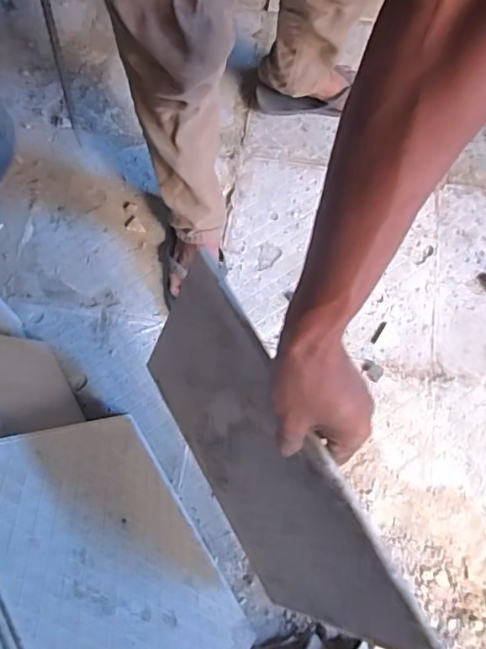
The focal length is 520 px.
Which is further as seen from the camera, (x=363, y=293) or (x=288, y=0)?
(x=288, y=0)

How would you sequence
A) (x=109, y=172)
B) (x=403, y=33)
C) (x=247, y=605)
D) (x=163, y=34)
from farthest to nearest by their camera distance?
(x=109, y=172)
(x=247, y=605)
(x=163, y=34)
(x=403, y=33)

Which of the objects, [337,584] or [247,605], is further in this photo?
[247,605]

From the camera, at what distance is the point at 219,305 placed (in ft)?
1.573

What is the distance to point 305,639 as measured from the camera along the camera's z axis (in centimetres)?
79.3

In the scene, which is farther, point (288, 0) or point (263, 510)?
point (288, 0)

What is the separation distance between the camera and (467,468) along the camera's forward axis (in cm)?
89.4

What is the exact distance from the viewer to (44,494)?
1.955 ft

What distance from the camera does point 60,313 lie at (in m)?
0.926

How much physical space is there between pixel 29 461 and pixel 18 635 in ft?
0.649

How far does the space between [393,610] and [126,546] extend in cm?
35.4

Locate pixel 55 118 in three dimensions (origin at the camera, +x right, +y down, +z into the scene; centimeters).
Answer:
(-39.8, -43.2, 104.2)

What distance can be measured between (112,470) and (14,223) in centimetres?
54.9

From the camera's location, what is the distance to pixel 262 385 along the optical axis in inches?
18.69

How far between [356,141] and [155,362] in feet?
1.657

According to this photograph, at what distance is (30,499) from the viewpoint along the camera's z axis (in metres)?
0.574

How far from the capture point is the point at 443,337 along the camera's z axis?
97.6 centimetres

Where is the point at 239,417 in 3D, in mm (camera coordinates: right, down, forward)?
(-9, 100, 566)

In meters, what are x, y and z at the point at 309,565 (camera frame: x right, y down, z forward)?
(0.065, 0.256, 0.567)

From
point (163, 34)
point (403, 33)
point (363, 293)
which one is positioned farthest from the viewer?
point (163, 34)

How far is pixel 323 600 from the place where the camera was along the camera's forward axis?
576 millimetres

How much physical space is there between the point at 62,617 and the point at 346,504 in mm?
320

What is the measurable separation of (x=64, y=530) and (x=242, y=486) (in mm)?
224
